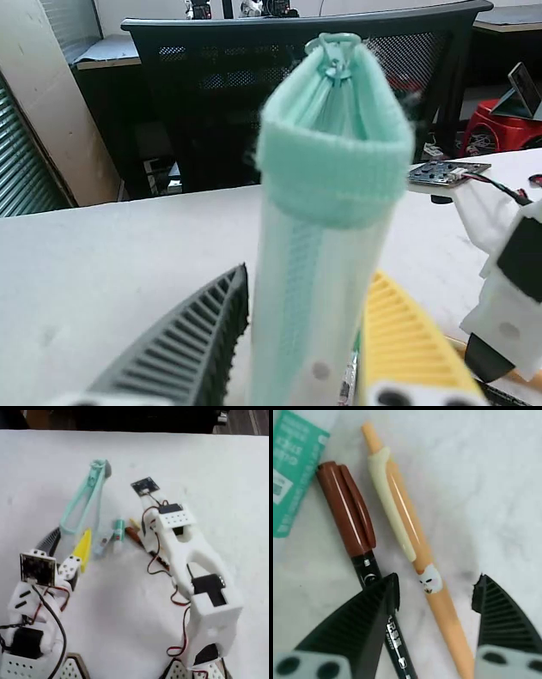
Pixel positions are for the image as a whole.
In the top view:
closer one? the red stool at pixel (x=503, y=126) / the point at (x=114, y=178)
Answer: the point at (x=114, y=178)
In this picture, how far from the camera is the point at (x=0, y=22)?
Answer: 81.0 cm
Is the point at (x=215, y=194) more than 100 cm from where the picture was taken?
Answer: no
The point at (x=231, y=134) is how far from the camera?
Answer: 58.0 cm
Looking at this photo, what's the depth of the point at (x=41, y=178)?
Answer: 88.5 cm
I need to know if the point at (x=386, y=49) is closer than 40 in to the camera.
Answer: yes
